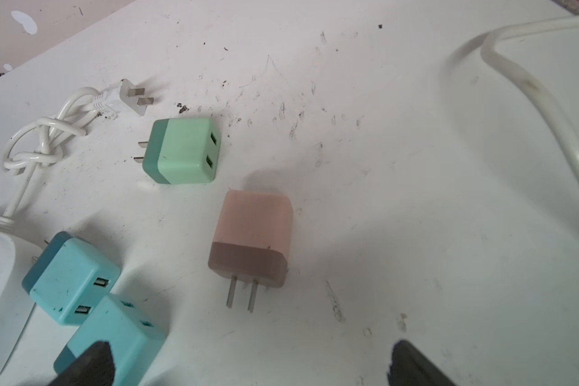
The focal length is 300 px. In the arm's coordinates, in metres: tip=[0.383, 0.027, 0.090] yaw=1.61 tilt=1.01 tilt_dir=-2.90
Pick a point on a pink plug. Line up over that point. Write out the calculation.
Pink plug: at (250, 239)
Spot straight below the gripper: (293, 357)
Error right in the image ≈ -0.014 m
Error up in the image ≈ 0.054 m
Image right, in the arm's axes = (cos(yaw), sin(yaw)) = (cos(1.61), sin(1.61)) = (-0.039, 0.999)
Image up, in the arm's axes = (-sin(yaw), cos(yaw)) = (-0.999, -0.039)
Move = error right × image right + error up × image up = -0.014 × (-0.039, 0.999) + 0.054 × (-0.999, -0.039) = (-0.053, -0.016) m
Target = tip + move = (0.383, 0.027) + (-0.053, -0.016) = (0.330, 0.011) m
Length of the move = √((-0.053)² + (-0.016)²) = 0.055 m
Already lined up (within 0.02 m)? 0.055 ≥ 0.02, so no
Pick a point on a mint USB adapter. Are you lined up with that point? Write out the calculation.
Mint USB adapter: at (183, 151)
Spot straight below the gripper: (293, 357)
Error right in the image ≈ -0.060 m
Error up in the image ≈ 0.116 m
Image right, in the arm's axes = (cos(yaw), sin(yaw)) = (cos(1.61), sin(1.61)) = (-0.039, 0.999)
Image up, in the arm's axes = (-sin(yaw), cos(yaw)) = (-0.999, -0.039)
Move = error right × image right + error up × image up = -0.060 × (-0.039, 0.999) + 0.116 × (-0.999, -0.039) = (-0.114, -0.064) m
Target = tip + move = (0.383, 0.027) + (-0.114, -0.064) = (0.269, -0.037) m
Length of the move = √((-0.114)² + (-0.064)²) = 0.131 m
Lined up (within 0.02 m)? 0.131 ≥ 0.02, so no
